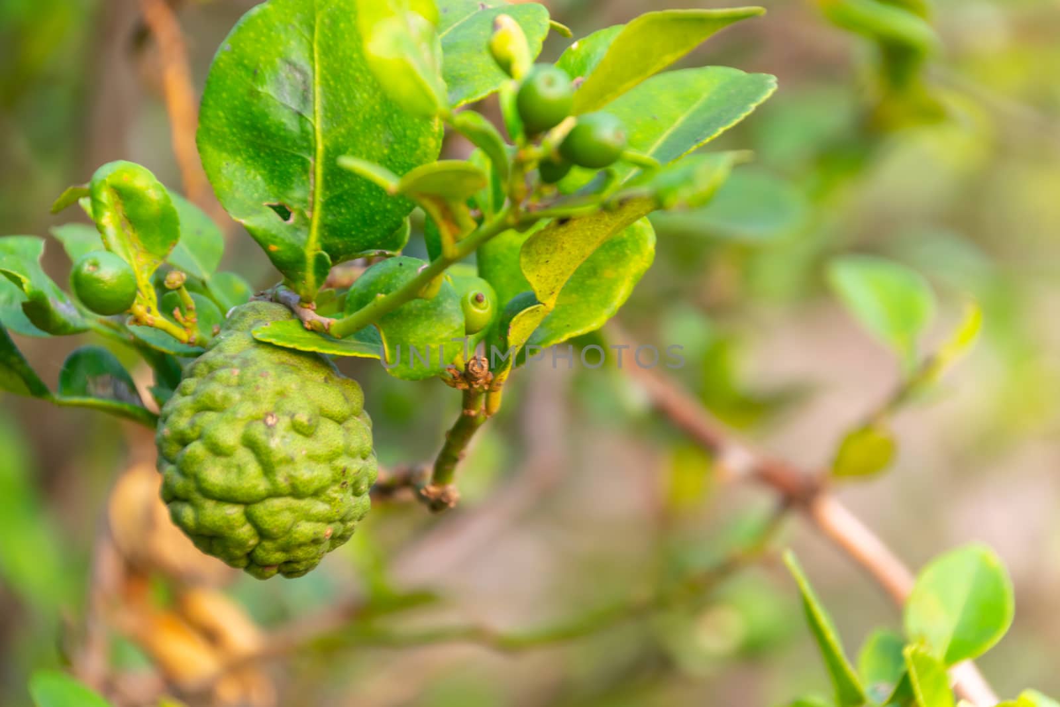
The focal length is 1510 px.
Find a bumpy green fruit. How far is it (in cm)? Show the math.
Pixel: (265, 450)
Edge pixels: (240, 307), (286, 576)
Apparent size = √((286 - 240)² + (576 - 307)²) = 273 px
True size ≈ 6.2 cm
Distance = focal length × true size / apparent size = 1510 × 6.2 / 273 = 34.3 cm
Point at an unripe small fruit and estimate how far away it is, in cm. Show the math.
Pixel: (544, 97)
Edge pixels: (532, 134), (556, 67)
Apparent size = √((556 - 532)² + (134 - 67)²) = 71 px
True size ≈ 1.4 cm
Distance = focal length × true size / apparent size = 1510 × 1.4 / 71 = 29.8 cm
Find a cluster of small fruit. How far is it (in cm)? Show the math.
Pixel: (556, 108)
Edge pixels: (524, 76), (605, 166)
Apparent size = √((605 - 524)² + (166 - 76)²) = 121 px
True size ≈ 2.4 cm
Distance = focal length × true size / apparent size = 1510 × 2.4 / 121 = 30.0 cm
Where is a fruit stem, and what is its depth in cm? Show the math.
Pixel: (421, 277)
Edge pixels: (332, 335), (512, 214)
Apparent size = √((512 - 332)² + (335 - 214)²) = 217 px
True size ≈ 4.8 cm
Distance = focal length × true size / apparent size = 1510 × 4.8 / 217 = 33.4 cm
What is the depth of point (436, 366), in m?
0.345
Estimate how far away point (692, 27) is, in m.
0.310
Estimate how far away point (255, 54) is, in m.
0.348
